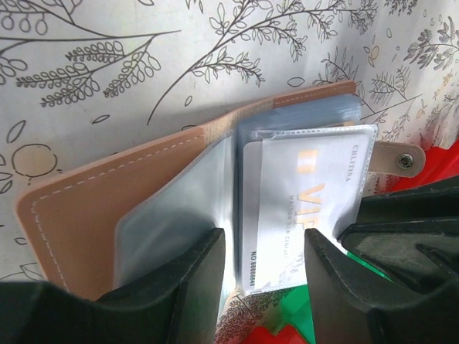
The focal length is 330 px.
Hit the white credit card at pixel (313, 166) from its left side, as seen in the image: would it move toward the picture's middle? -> no
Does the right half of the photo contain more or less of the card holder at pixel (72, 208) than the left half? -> less
